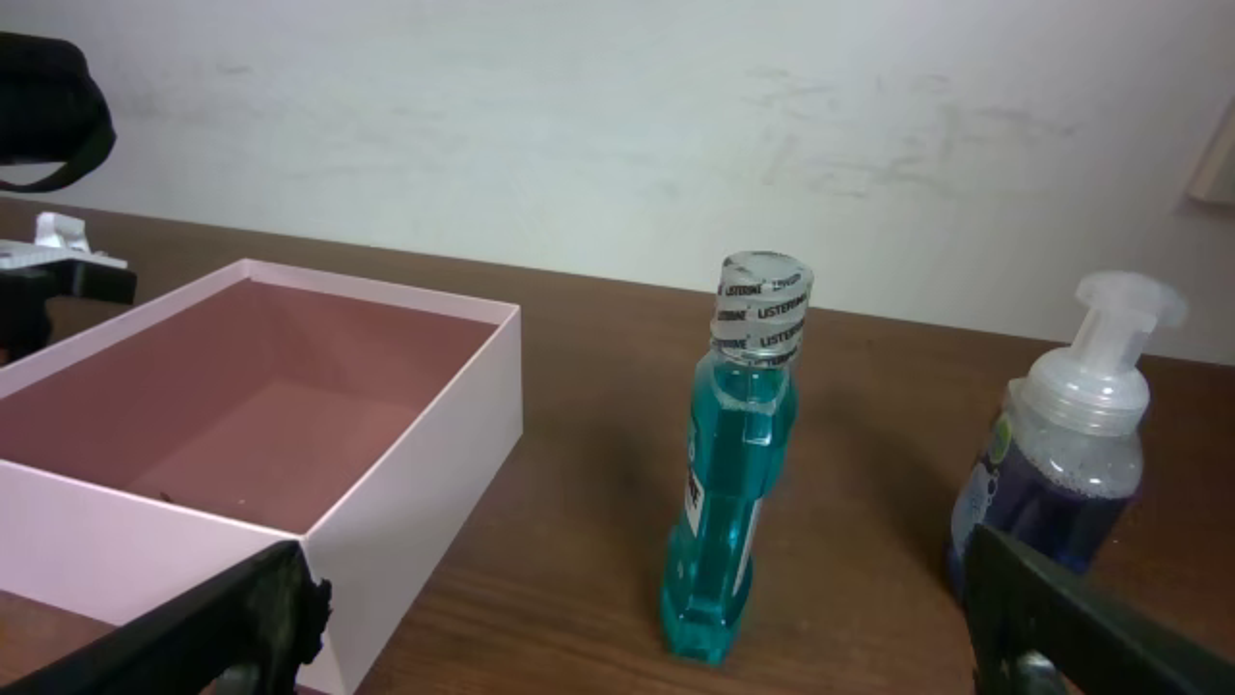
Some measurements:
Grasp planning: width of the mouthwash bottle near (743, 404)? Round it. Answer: 3 centimetres wide.
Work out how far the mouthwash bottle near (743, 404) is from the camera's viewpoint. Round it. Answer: Looks like 21 centimetres.
